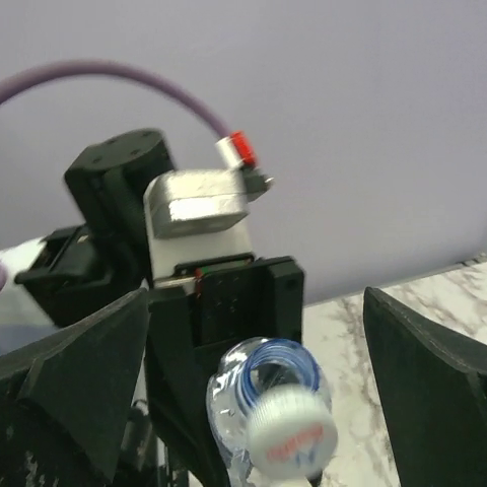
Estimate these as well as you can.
Would the gripper have to move left or right to meet the white bottle cap? To reach the white bottle cap, the hand has to go right.
To get my fingers lined up with the blue-labelled bottle, which way and how far do I move sideways? The off-center distance of the blue-labelled bottle from the gripper centerline is 0.5 cm right.
How far away from the viewer does the white bottle cap sit? The camera's distance to the white bottle cap comes out to 14.6 cm.
